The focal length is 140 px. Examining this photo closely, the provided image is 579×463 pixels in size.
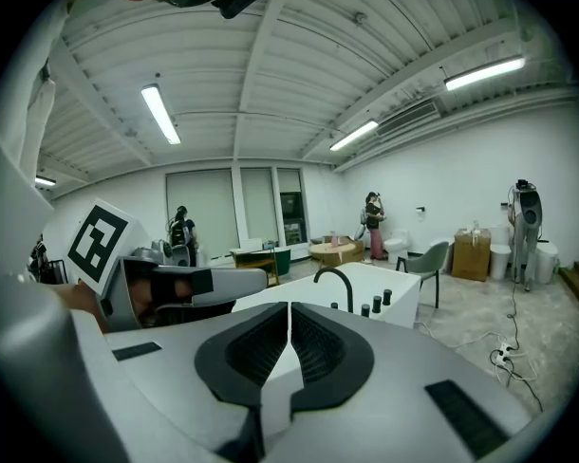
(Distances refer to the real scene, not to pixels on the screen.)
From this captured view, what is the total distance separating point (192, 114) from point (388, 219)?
4.257m

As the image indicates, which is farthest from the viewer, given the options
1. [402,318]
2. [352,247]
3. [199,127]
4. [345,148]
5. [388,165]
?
[345,148]

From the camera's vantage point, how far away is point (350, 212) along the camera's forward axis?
417.1 centimetres

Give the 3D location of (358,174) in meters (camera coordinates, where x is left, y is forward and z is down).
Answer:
(-1.962, 3.711, -1.646)

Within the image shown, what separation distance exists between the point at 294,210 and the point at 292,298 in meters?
2.869

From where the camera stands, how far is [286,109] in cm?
186.5

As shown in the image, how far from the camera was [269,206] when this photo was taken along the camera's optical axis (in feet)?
11.461

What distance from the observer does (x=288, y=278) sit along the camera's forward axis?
2.710m

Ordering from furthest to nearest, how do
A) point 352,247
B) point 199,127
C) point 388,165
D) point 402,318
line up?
1. point 388,165
2. point 199,127
3. point 352,247
4. point 402,318

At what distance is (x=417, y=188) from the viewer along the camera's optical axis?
92.68 inches

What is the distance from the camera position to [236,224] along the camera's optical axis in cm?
315.1

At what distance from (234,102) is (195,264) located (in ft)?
8.604

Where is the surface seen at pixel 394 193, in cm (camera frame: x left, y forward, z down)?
(-245.1, 285.8, -90.3)

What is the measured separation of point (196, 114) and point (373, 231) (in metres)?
3.773

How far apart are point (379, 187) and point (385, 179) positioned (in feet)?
0.848

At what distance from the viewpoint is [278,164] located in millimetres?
3445

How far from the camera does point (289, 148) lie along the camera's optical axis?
3180 millimetres

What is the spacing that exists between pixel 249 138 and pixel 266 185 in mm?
1206

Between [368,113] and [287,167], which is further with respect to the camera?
[287,167]

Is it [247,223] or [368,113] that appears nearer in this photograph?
[368,113]

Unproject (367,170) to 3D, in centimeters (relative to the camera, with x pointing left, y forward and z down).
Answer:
(-209.4, 339.6, -164.7)

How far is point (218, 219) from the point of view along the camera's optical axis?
120.25 inches

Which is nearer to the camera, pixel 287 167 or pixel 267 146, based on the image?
pixel 267 146
